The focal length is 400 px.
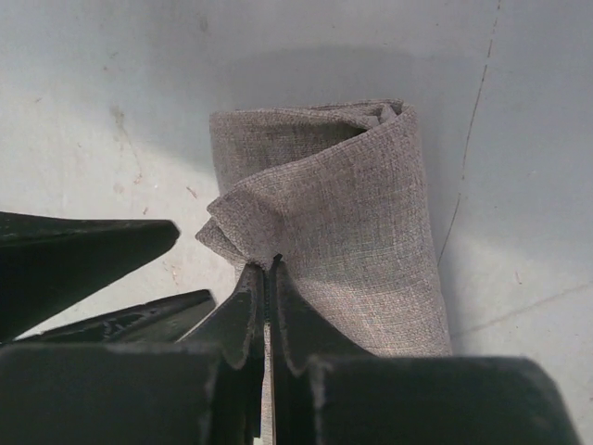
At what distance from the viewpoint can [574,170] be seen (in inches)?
5.25

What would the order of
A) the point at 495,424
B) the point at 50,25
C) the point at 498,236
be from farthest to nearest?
the point at 50,25 > the point at 498,236 > the point at 495,424

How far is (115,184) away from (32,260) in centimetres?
10.5

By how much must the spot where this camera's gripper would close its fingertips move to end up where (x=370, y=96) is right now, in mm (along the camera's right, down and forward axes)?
(38, -64, 1)

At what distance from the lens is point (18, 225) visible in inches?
4.62

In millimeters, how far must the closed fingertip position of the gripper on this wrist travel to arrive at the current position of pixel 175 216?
84

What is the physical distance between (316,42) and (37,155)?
193 millimetres

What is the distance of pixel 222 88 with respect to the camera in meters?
0.173

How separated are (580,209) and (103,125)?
215mm

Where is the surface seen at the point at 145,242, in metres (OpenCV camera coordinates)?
(-0.058, 0.008, 0.150)

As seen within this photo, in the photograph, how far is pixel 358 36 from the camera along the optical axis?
5.69 inches

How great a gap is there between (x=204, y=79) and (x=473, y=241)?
13.0 cm

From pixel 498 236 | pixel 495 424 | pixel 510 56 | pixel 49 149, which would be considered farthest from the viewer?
pixel 49 149

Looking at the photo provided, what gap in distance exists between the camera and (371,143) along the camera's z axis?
12.7cm

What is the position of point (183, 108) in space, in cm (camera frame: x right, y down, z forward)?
(-5.3, -5.3, 18.4)

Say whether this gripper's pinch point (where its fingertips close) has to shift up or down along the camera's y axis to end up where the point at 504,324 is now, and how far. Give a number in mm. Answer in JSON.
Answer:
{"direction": "down", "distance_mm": 23}

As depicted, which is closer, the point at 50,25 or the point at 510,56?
the point at 510,56

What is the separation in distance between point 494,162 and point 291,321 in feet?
0.317

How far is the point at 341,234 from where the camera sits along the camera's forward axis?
0.141 m

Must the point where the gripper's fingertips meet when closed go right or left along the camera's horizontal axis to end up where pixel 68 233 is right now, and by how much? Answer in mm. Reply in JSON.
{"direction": "left", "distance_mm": 63}

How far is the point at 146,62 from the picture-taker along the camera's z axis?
7.24 inches

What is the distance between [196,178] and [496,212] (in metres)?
0.131

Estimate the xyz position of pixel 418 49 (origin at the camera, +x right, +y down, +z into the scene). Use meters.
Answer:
(0.041, -0.059, 0.138)

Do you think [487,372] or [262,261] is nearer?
[487,372]

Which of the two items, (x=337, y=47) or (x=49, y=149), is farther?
(x=49, y=149)

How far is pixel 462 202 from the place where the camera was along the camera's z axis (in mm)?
150

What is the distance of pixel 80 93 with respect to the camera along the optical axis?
0.207 meters
